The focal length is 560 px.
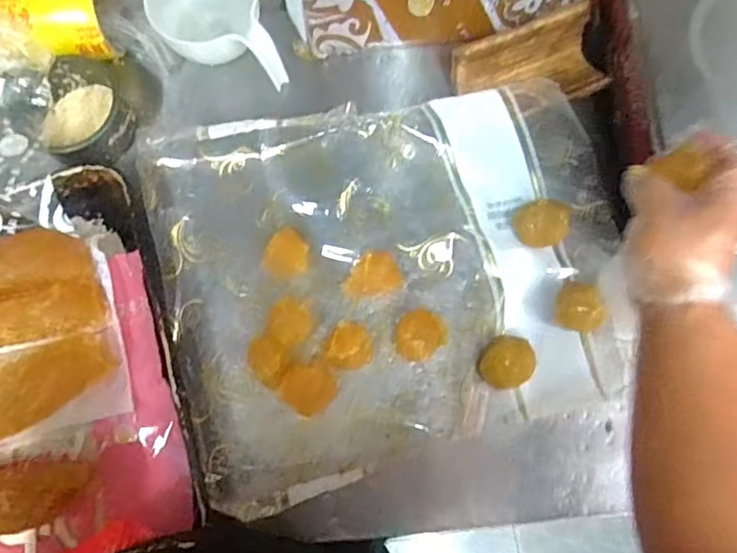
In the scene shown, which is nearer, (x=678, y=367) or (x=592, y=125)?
(x=678, y=367)

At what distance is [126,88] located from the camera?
26.01 inches

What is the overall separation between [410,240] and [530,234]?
12.5 cm

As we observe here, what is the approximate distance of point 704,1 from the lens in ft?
1.770

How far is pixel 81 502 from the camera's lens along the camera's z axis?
1.723 ft

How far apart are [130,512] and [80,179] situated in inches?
13.16

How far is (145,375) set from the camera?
1.861 ft

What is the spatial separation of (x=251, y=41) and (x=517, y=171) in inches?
12.70

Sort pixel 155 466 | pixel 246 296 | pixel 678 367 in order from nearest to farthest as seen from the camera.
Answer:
pixel 678 367 → pixel 155 466 → pixel 246 296

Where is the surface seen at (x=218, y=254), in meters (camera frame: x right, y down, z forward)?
(-0.159, -0.023, 0.592)

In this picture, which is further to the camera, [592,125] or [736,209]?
[592,125]

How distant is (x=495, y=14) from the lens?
609mm

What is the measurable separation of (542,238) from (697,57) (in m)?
0.221

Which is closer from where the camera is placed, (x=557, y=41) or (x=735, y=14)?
(x=735, y=14)

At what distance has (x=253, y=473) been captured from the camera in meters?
0.533

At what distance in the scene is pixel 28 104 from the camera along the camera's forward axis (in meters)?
0.587

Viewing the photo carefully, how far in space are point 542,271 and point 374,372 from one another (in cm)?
20.4

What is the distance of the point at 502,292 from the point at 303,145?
0.267m

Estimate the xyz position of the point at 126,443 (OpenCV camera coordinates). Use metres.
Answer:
(-0.231, 0.159, 0.536)

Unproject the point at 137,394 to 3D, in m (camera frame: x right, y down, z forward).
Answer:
(-0.228, 0.117, 0.553)

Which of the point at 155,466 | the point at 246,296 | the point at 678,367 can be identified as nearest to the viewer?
the point at 678,367

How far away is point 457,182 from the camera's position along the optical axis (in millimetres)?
604

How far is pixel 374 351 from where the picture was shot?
0.573 m
